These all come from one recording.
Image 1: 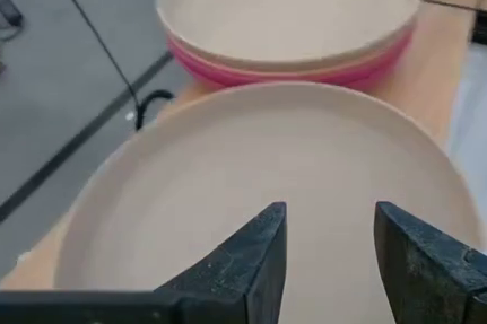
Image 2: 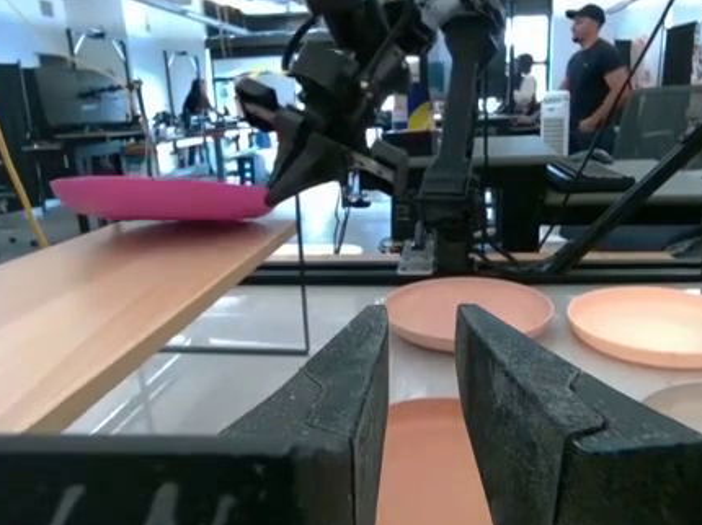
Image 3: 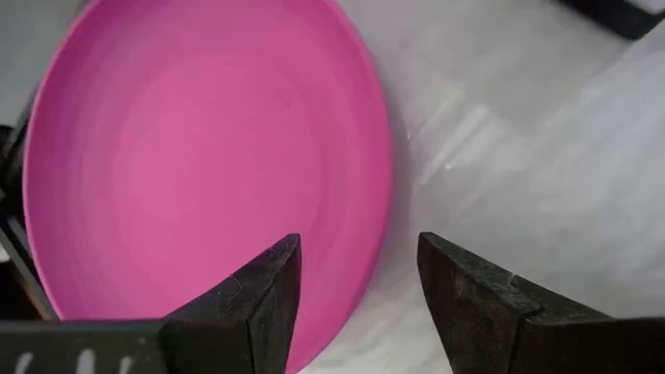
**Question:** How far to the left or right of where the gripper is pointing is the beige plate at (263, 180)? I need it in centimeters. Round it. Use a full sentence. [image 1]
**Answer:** The arm's lateral step to align the jaws with the beige plate at (263, 180) is 3 centimeters left.

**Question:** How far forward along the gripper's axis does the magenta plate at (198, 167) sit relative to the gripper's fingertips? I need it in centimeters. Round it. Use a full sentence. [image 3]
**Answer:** Along where the gripper points, the separation between its tips and the magenta plate at (198, 167) is 7 centimeters.

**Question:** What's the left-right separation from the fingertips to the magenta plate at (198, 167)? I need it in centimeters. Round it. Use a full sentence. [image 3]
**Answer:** The arm's lateral step to align the jaws with the magenta plate at (198, 167) is 8 centimeters left.

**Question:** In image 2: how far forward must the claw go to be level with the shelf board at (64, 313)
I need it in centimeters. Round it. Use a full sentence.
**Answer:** Looking down the gripper's axis, the fingertips are behind the shelf board at (64, 313) by 17 centimeters.

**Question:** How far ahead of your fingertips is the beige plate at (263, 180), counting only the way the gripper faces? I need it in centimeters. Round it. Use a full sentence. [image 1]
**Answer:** Counting only the direction the gripper points, the beige plate at (263, 180) is ahead of the jaw tips by 11 centimeters.

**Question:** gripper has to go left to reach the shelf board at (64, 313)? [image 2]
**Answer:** yes

